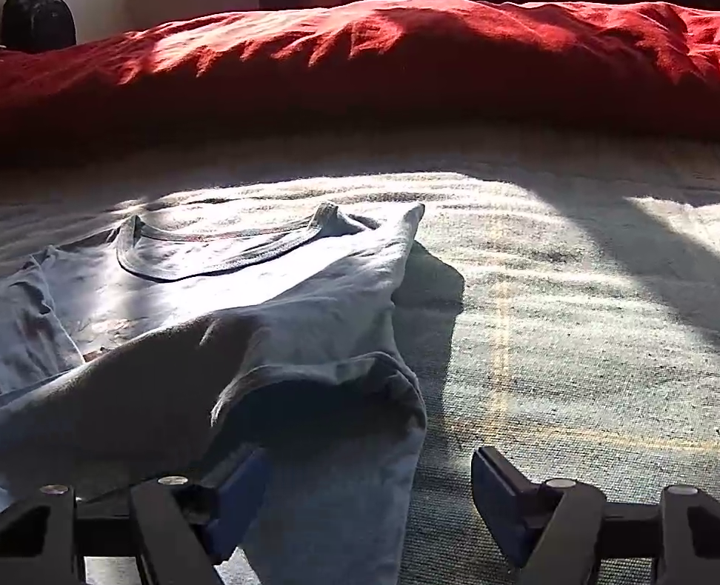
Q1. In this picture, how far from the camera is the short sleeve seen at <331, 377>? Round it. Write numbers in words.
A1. twenty-three centimetres

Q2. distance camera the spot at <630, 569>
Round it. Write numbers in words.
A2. sixteen centimetres

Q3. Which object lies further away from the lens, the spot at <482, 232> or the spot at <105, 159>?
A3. the spot at <105, 159>

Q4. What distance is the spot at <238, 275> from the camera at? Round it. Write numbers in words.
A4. thirty-eight centimetres

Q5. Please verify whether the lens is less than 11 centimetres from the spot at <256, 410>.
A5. no

